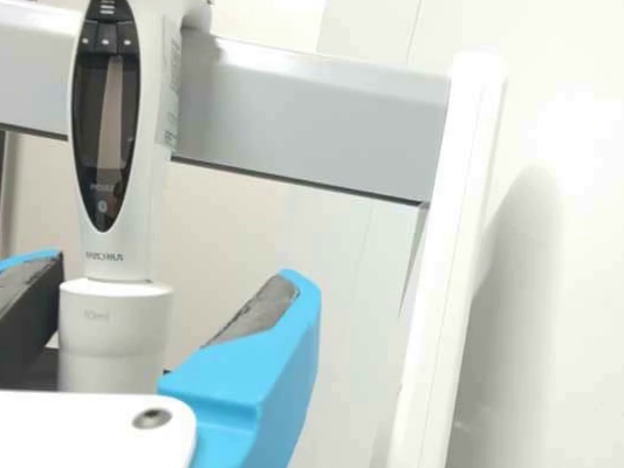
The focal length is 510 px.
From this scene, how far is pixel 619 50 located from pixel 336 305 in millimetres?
218

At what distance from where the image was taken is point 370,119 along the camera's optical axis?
0.193m

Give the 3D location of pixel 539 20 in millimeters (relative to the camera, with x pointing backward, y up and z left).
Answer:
(-225, 94, -100)

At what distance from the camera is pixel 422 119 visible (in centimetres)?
19.2

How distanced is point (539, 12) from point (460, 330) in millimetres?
147

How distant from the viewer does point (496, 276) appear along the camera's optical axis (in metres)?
0.234

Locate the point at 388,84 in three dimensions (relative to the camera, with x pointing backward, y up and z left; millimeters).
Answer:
(-194, 57, -29)

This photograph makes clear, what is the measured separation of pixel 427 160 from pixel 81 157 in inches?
4.75

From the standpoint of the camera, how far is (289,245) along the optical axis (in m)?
0.434

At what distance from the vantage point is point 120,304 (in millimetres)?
161

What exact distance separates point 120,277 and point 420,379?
108 mm

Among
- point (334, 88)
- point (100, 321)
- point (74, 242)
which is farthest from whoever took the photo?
point (74, 242)

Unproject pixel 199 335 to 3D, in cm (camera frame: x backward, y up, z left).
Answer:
(-102.4, -20.3, 22.4)

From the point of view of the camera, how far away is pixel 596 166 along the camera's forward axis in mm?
195

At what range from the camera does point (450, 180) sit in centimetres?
18.6

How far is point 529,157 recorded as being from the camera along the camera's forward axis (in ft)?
0.733

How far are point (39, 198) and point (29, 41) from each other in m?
0.990

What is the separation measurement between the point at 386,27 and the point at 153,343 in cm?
25.9

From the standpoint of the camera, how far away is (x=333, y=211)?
0.368 meters

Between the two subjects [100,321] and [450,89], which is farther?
[450,89]

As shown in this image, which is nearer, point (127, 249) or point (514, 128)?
point (127, 249)

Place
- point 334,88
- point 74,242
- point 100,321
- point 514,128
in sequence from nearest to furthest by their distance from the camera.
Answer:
point 100,321, point 334,88, point 514,128, point 74,242
